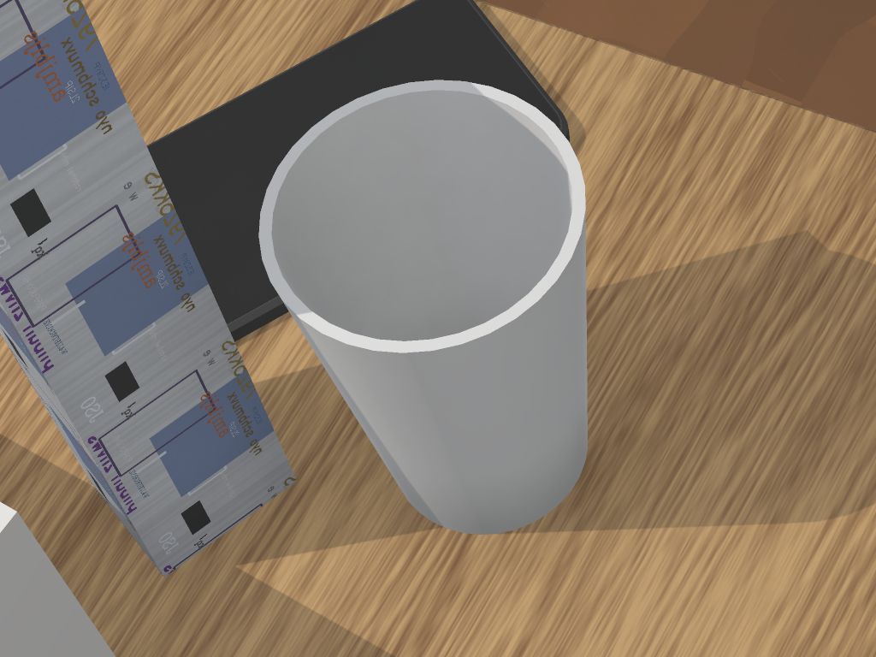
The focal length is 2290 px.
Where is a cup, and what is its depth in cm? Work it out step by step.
Pixel: (438, 259)
Opposite edges: (287, 308), (586, 305)
Size in pixels = √((586 − 287)² + (308 − 305)²) = 299 px
Real size ≈ 7.1 cm
Distance from the camera = focal length × real size / size in pixels = 2290 × 7.1 / 299 = 54.4 cm
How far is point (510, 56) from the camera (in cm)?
66.8
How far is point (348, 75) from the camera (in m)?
0.675
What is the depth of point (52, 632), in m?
0.513
